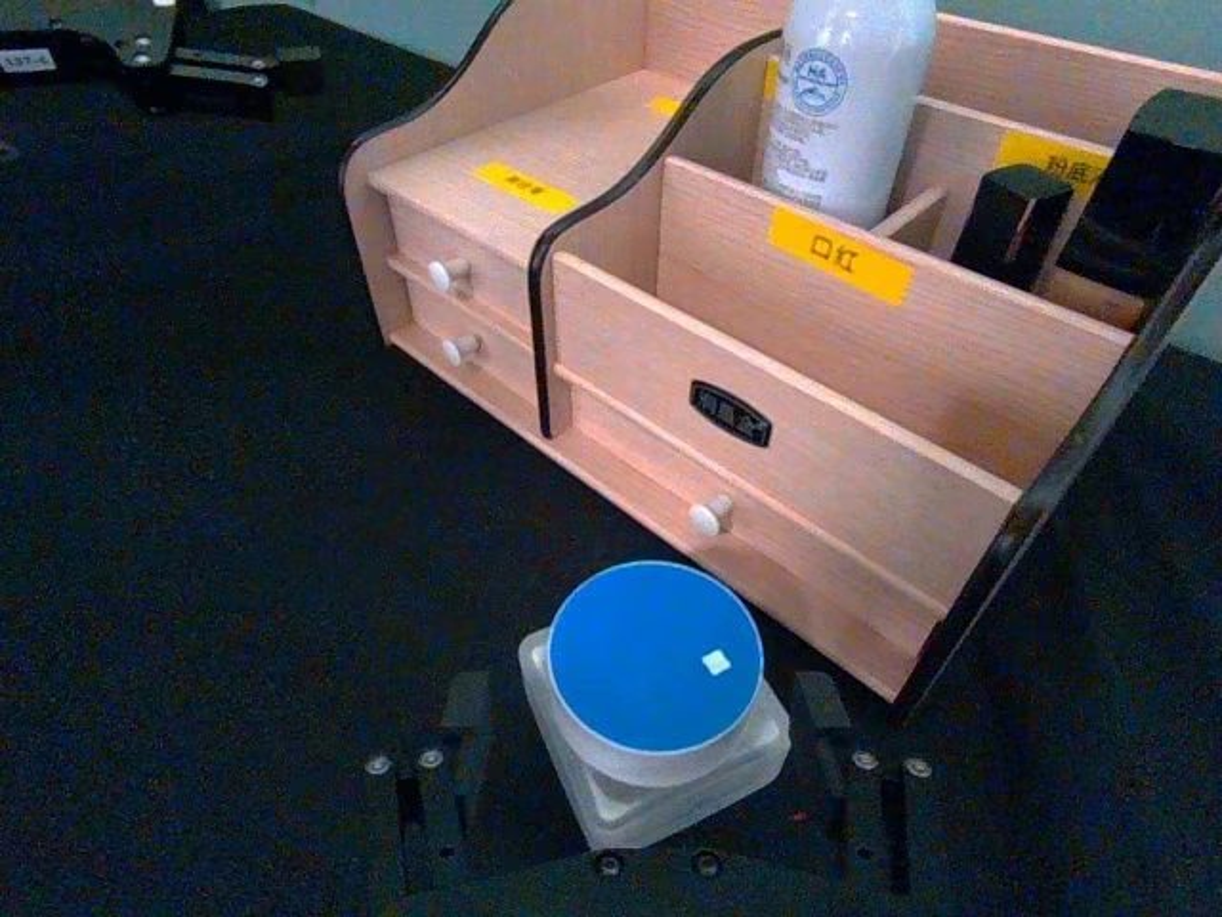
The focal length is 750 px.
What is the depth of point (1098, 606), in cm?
25.6
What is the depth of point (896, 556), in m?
0.212
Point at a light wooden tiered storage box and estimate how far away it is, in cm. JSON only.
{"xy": [927, 402], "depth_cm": 24.3}
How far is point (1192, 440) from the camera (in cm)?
31.2
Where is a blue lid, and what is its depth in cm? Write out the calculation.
Location: (655, 654)
Opposite edges: (548, 657), (762, 657)
Apparent size = 762 - 548 = 214 px
Real size ≈ 5.3 cm
Distance = focal length × real size / apparent size = 750 × 5.3 / 214 = 18.6 cm
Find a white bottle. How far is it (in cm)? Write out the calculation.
Location: (854, 58)
Opposite edges: (779, 82), (910, 117)
Apparent size = √((910 - 779)² + (117 - 82)²) = 136 px
Real size ≈ 4.2 cm
Distance = focal length × real size / apparent size = 750 × 4.2 / 136 = 23.2 cm
